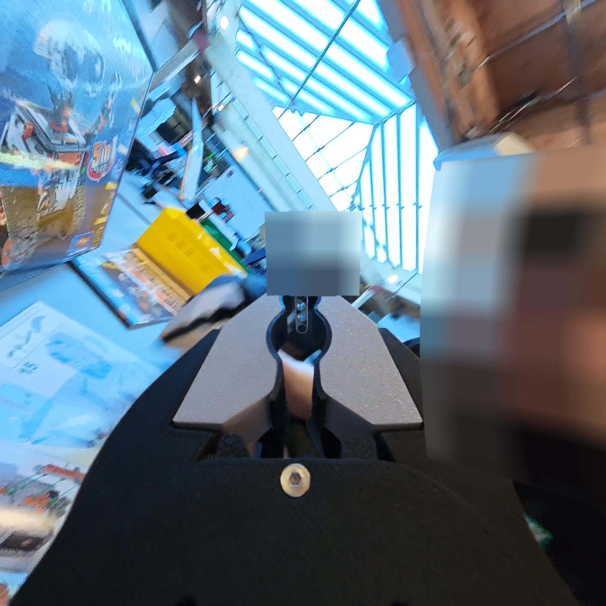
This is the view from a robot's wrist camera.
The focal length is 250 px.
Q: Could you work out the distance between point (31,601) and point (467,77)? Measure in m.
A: 3.17
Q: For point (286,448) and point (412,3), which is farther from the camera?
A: point (412,3)
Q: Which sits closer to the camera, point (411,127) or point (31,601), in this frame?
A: point (31,601)
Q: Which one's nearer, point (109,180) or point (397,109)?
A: point (109,180)
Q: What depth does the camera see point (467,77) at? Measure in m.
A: 2.12
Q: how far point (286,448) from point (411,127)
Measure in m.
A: 5.86
